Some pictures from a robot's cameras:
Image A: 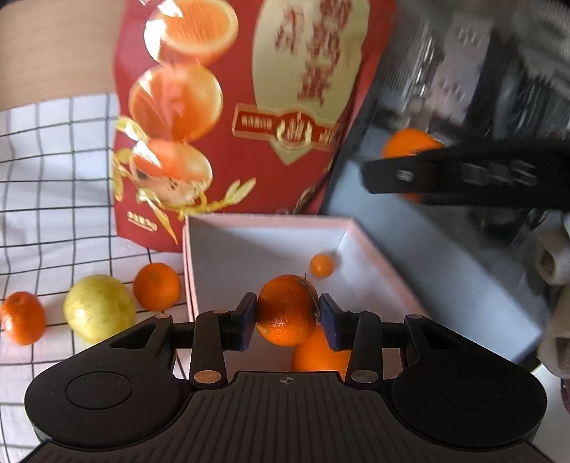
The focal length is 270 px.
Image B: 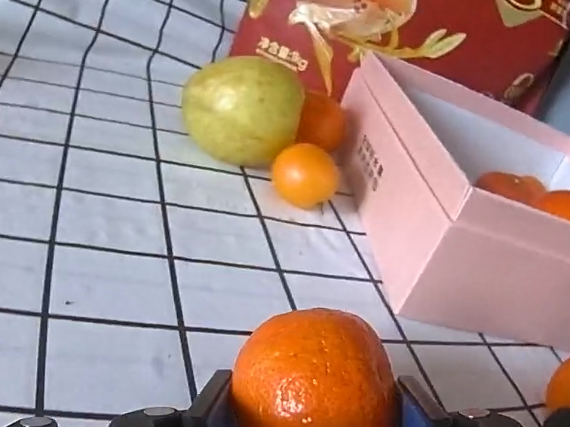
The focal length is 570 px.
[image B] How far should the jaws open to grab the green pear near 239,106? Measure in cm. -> 6.3
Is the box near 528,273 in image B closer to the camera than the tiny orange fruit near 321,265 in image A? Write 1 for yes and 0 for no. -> 1
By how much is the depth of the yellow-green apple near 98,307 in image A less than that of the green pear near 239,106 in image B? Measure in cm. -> 11.9
